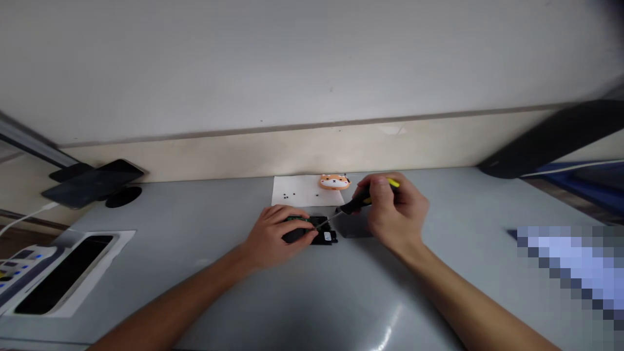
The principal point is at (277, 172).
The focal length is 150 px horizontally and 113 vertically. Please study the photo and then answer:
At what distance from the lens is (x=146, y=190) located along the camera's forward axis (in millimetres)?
465

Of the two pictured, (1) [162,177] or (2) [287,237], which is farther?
(1) [162,177]

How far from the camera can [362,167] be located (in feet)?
1.293

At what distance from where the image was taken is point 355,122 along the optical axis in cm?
31.0

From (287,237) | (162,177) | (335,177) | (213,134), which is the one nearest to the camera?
(287,237)

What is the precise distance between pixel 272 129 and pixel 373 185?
23.4cm

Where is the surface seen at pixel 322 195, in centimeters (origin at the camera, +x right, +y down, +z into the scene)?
(10.9, 7.3, 37.1)

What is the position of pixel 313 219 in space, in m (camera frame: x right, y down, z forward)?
(0.075, 0.128, 0.315)

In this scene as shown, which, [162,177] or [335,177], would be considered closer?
[335,177]

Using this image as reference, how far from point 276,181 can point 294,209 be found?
16.2cm

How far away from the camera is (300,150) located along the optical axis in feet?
1.185

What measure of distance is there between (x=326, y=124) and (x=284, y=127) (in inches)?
3.40

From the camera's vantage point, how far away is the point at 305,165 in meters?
0.398

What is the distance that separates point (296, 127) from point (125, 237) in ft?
1.625

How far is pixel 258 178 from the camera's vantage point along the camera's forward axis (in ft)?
1.488

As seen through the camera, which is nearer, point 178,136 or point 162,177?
point 178,136

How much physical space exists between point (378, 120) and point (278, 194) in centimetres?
30.5

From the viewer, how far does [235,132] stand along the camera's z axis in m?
0.329

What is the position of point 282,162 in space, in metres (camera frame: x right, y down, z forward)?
(0.013, -0.033, 0.395)

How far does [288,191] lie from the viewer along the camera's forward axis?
0.389 m

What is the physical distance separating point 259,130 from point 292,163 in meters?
0.137

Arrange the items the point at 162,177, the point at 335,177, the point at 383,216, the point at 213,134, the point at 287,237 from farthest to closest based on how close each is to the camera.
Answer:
the point at 162,177 > the point at 335,177 > the point at 213,134 > the point at 287,237 > the point at 383,216

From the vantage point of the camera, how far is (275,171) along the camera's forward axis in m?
0.424
